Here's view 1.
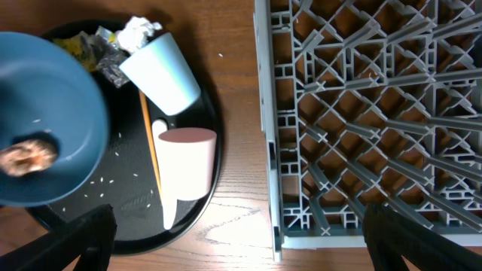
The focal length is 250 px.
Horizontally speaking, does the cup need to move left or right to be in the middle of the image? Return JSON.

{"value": "right"}

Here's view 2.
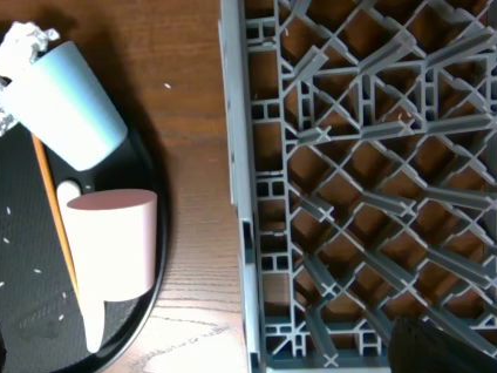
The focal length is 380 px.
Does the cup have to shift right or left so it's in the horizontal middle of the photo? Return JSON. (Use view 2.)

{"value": "right"}

